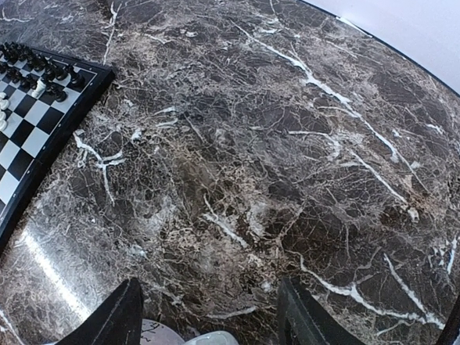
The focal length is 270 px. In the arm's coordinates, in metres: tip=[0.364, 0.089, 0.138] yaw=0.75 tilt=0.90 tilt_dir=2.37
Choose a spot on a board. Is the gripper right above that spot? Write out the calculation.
Board: at (8, 164)
Going straight down, the gripper lands at: (220, 285)
Offset right in the picture ≈ -0.251 m
Offset up in the picture ≈ 0.114 m
Picture right, in the arm's axes = (cos(yaw), sin(yaw)) = (cos(0.75), sin(0.75)) = (0.732, 0.682)
Picture up, in the arm's axes = (-sin(yaw), cos(yaw)) = (-0.682, 0.732)
Move = offset right · picture right + offset up · picture up = -0.251 · (0.732, 0.682) + 0.114 · (-0.682, 0.732) = (-0.261, -0.088) m
Target = tip + move = (0.364, 0.089) + (-0.261, -0.088) = (0.103, 0.001) m
Distance to move = √((-0.261)² + (-0.088)²) = 0.275 m
Lined up (within 0.02 m)? 0.275 ≥ 0.02, so no
